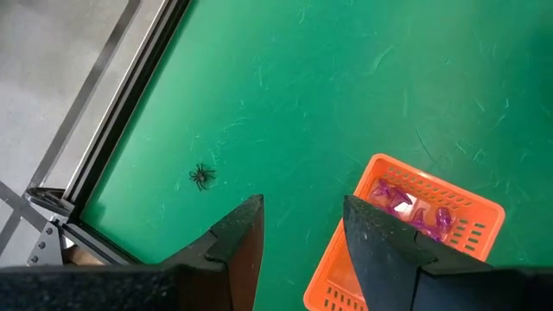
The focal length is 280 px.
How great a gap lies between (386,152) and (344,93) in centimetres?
8.2

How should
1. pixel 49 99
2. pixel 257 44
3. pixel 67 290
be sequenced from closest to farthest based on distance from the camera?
pixel 67 290 < pixel 257 44 < pixel 49 99

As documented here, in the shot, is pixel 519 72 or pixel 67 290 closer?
pixel 67 290

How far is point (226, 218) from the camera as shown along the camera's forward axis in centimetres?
8.2

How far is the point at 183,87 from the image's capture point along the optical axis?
1.218 feet

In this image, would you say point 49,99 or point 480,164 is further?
point 49,99

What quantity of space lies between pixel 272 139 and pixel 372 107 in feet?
0.394

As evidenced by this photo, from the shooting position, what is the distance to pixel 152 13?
1406 millimetres

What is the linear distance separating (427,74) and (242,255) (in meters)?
0.316

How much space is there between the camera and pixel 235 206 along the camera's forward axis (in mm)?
334

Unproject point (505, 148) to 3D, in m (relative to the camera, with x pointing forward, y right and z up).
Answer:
(0.280, 0.229, 0.010)

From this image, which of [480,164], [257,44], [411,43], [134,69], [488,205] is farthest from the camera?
[134,69]

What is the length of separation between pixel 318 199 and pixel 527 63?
0.258 meters

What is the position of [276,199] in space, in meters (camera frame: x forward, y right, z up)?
(0.324, -0.002, -0.047)

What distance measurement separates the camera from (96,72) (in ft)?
4.720

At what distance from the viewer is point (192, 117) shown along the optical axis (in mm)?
362

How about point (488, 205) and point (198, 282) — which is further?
point (488, 205)

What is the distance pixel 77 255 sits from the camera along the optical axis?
369mm

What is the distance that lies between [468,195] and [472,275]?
0.225 m

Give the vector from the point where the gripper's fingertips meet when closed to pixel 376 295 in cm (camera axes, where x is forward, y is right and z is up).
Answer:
(-3.1, 1.7, -2.0)

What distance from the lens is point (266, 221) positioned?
32.3 cm

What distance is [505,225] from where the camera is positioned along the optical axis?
0.271 m

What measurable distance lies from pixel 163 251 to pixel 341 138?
0.258 metres

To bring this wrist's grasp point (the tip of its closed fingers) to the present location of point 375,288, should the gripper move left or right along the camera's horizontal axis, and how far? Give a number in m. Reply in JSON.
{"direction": "right", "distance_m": 0.017}

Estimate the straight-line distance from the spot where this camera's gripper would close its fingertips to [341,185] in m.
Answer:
0.210

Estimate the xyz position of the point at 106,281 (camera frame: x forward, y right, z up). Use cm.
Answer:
(3.5, -2.2, -1.6)

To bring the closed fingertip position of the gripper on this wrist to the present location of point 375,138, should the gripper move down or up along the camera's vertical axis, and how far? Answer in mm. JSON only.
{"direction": "up", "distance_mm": 41}
